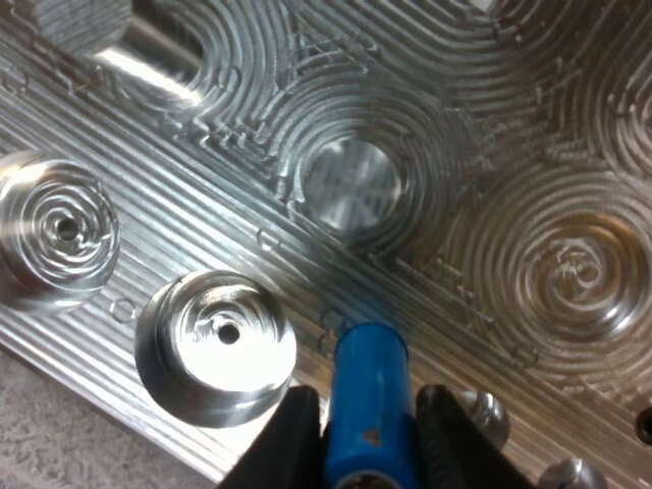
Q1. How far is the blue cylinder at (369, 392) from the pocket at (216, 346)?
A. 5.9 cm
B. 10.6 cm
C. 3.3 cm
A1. A

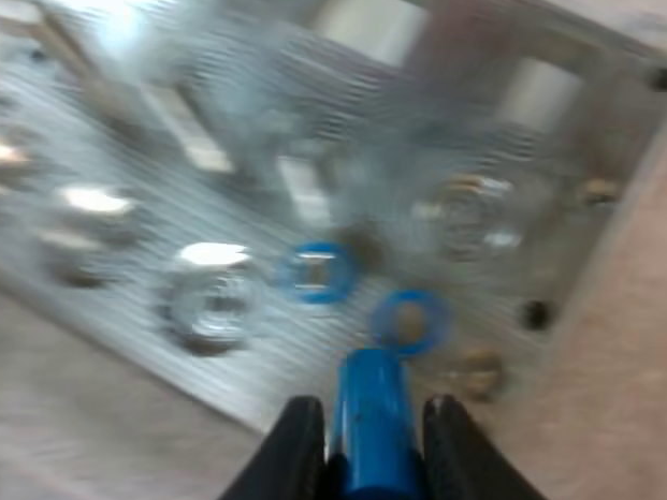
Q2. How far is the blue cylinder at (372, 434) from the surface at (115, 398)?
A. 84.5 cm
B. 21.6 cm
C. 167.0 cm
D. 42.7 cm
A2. B

